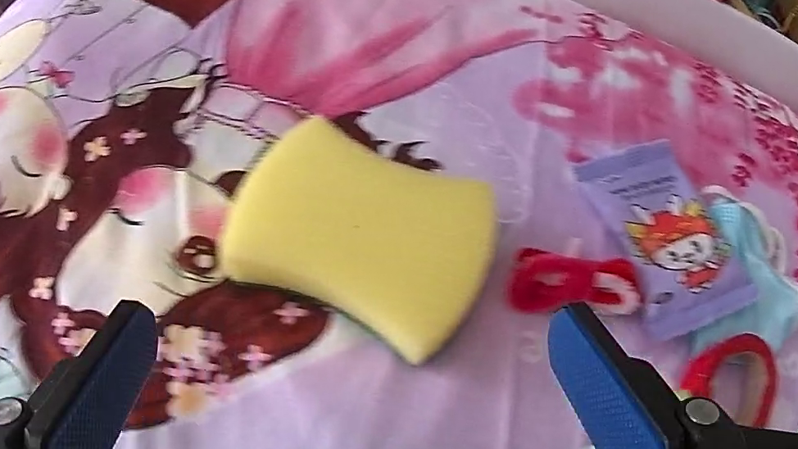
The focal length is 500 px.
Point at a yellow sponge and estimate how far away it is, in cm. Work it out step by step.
Pixel: (385, 241)
Opposite edges: (246, 178), (479, 288)
Size in pixels = √((479 - 246)² + (288 - 178)²) = 258 px
Actual size ≈ 9.9 cm
Depth = focal length × actual size / size in pixels = 500 × 9.9 / 258 = 19.2 cm
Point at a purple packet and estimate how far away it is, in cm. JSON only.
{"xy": [640, 192], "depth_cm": 21.9}
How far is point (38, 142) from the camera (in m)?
0.234
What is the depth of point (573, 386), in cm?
9.4
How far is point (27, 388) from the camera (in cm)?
16.8
